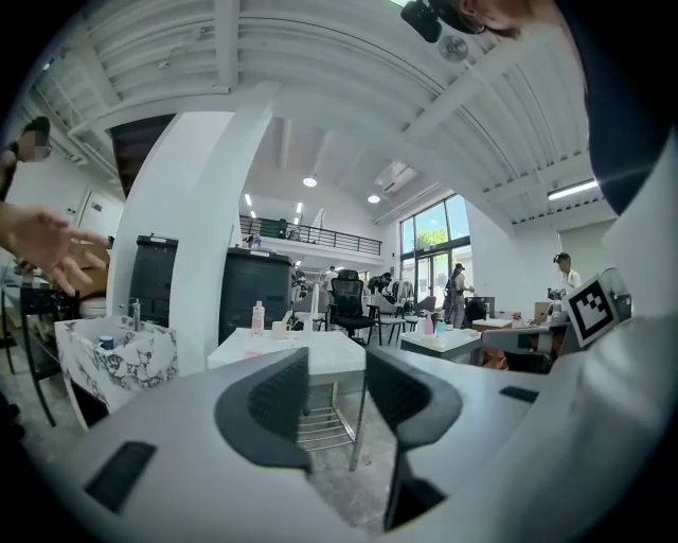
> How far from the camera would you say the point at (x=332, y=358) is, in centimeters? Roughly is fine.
67 cm
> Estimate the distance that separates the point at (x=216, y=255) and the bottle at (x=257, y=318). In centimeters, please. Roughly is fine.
44 cm
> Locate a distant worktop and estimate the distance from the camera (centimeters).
(x=253, y=348), 66 cm
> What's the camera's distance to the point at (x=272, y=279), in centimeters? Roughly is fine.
109 cm
